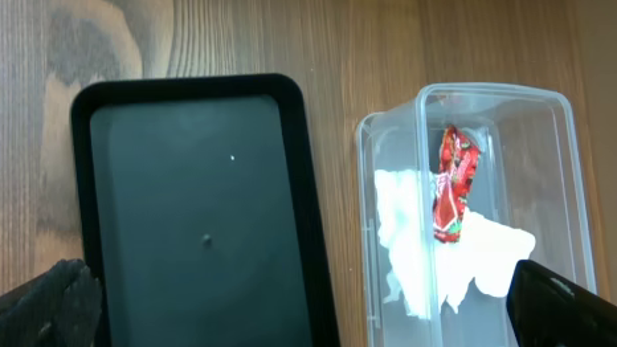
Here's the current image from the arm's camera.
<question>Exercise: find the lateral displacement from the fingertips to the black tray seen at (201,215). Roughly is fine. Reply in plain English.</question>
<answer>I'd say 0.09 metres to the left.</answer>
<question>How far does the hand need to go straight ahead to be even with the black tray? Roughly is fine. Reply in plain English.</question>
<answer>0.23 metres.</answer>
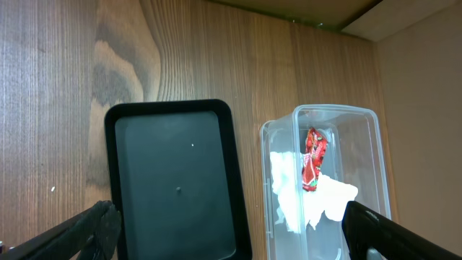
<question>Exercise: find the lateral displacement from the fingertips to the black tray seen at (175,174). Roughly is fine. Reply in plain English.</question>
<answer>I'd say 0.09 metres to the left.</answer>
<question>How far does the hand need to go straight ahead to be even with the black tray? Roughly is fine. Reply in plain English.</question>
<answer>0.23 metres.</answer>
